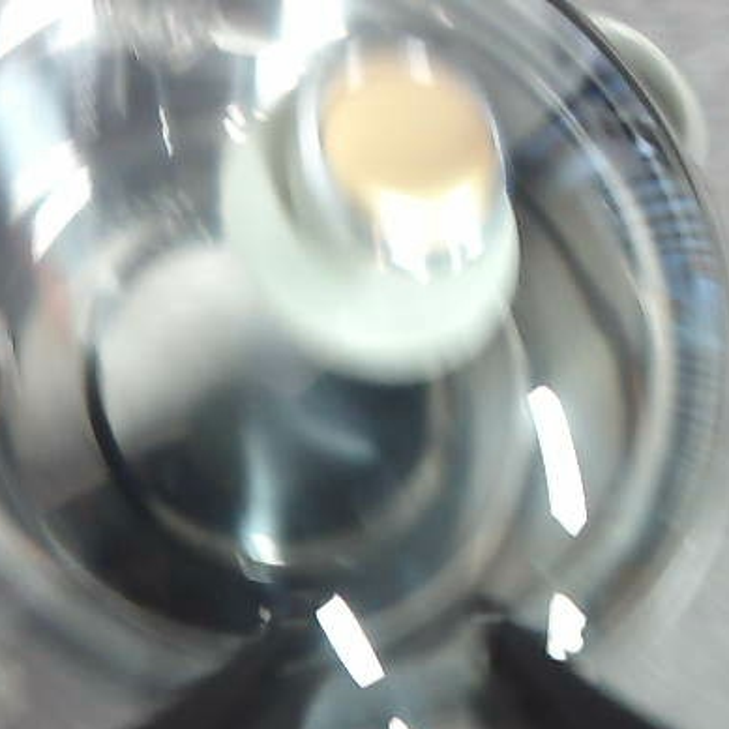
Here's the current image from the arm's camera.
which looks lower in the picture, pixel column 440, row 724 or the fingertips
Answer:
pixel column 440, row 724
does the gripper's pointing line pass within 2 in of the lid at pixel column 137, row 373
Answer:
no
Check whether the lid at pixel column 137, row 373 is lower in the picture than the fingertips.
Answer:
no
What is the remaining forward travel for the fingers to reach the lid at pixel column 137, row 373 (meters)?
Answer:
approx. 0.144 m
